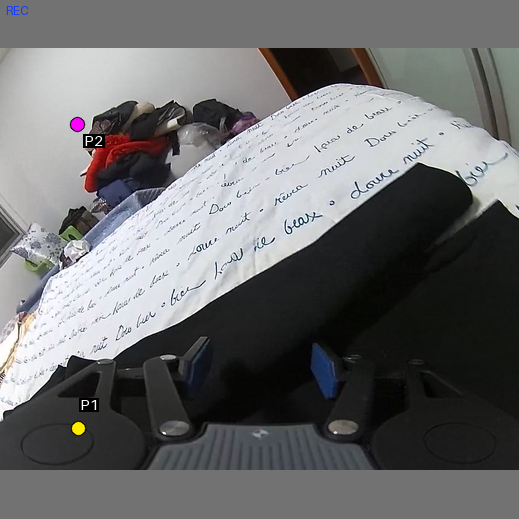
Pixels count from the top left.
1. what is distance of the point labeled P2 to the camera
The depth of the point labeled P2 is 211.9 centimeters.
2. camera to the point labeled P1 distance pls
Relative to the camera, the point labeled P1 sits at a depth of 4.7 centimeters.
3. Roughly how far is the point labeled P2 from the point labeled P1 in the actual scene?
The direct distance between the point labeled P2 and the point labeled P1 works out to 299.8 centimeters.
